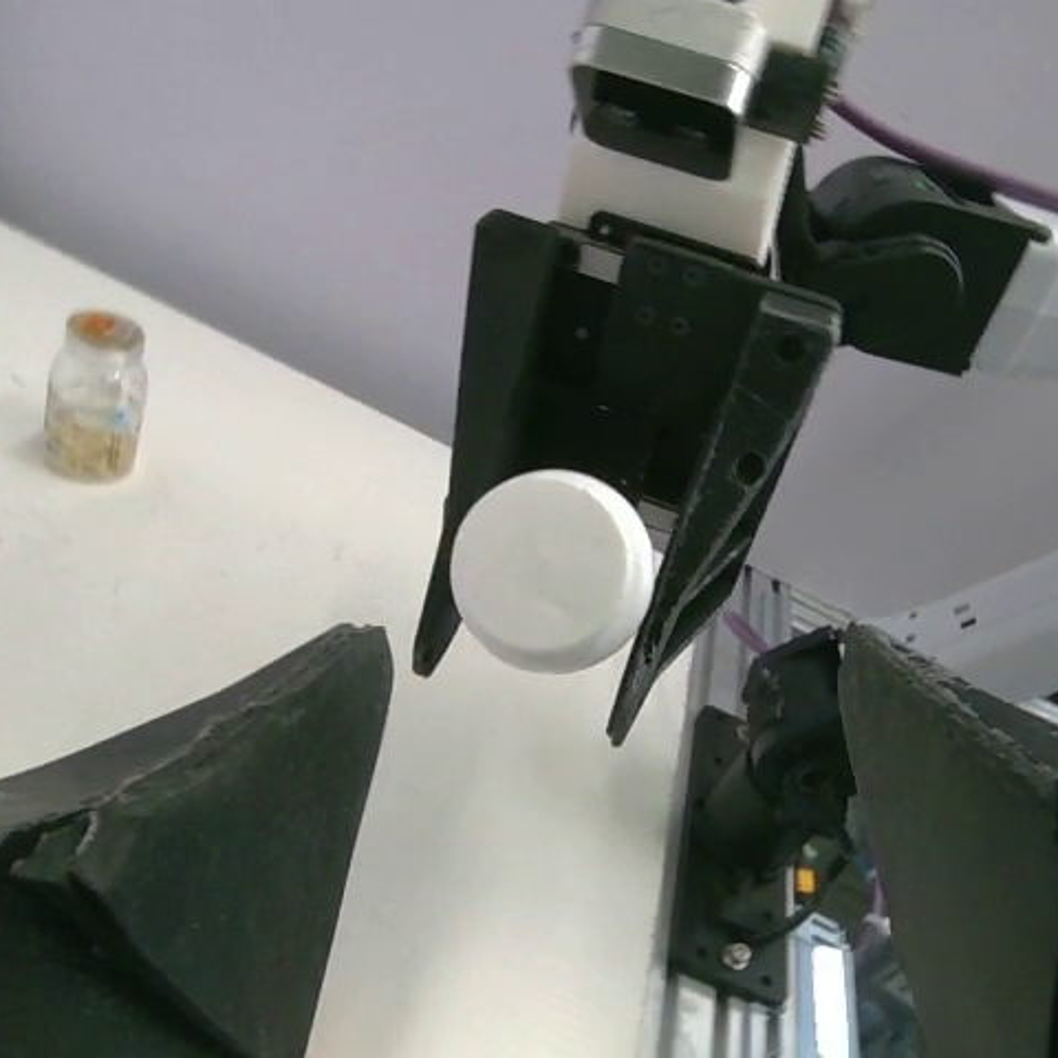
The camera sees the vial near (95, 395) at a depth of 49 cm.
